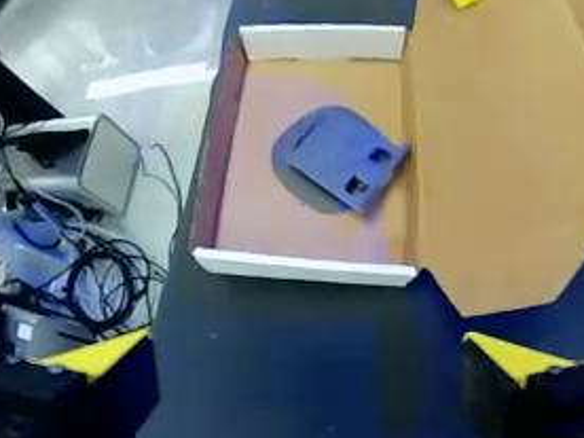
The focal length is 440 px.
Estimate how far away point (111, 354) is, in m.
0.085
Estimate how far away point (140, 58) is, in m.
1.615
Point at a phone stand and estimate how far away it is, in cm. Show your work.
Location: (341, 153)
Edges: (305, 203), (364, 118)
Size in the image = √((364 - 305)² + (203 - 118)²) = 103 px
Real size ≈ 8.0 cm
Depth = focal length × real size / size in the image = 440 × 8.0 / 103 = 34.2 cm
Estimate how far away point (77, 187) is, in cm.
102.0
